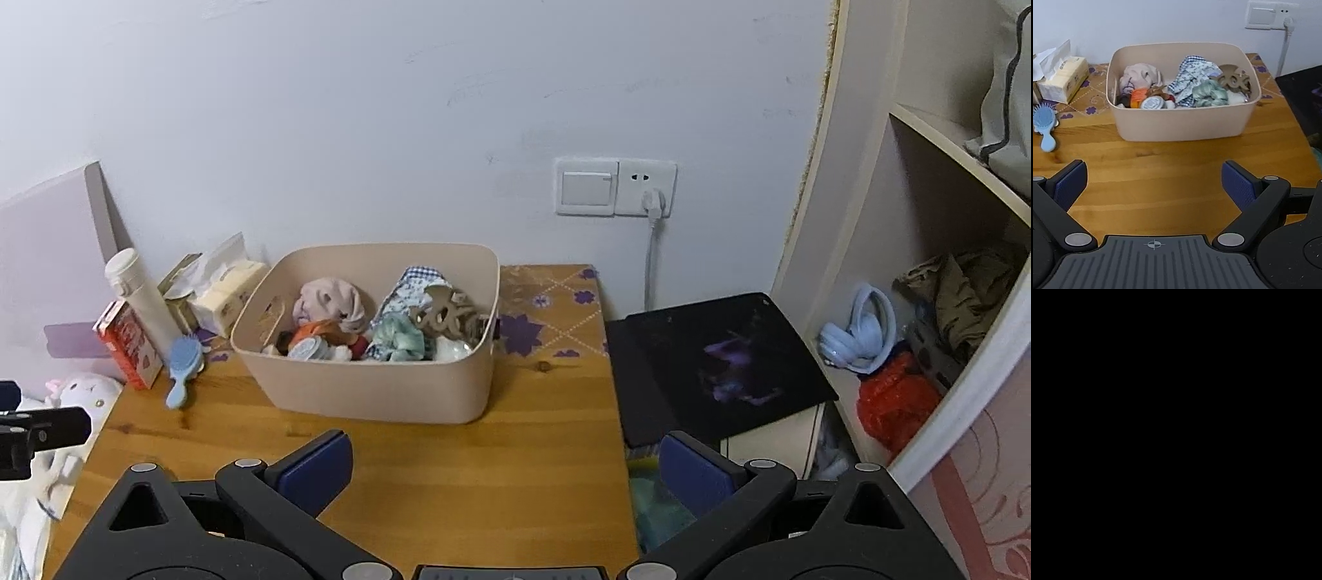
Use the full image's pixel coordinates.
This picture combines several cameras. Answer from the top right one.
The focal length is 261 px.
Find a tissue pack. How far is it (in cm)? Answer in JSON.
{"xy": [1064, 80], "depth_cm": 59.1}
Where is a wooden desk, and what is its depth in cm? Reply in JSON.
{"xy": [1156, 180], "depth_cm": 49.3}
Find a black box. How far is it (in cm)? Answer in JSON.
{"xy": [1319, 98], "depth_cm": 73.1}
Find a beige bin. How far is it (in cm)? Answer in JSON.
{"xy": [1184, 123], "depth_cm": 49.0}
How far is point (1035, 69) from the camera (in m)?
0.585
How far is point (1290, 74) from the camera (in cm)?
76.9
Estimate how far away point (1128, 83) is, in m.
0.579
